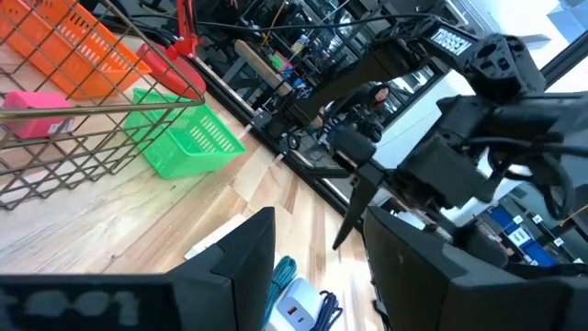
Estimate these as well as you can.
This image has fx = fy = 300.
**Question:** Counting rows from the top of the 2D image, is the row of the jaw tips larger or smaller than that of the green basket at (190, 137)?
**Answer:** larger

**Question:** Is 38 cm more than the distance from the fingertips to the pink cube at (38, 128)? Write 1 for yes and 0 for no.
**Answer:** 1

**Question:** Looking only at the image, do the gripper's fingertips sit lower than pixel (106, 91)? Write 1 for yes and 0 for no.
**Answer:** 1

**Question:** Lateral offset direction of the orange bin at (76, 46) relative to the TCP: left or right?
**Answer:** left

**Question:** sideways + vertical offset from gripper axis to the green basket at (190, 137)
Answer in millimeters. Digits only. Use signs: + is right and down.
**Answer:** (-184, 63)

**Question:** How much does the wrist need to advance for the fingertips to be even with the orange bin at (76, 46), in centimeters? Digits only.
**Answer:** 24.4

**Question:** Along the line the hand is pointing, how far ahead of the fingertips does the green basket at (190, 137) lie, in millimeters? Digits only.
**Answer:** 376

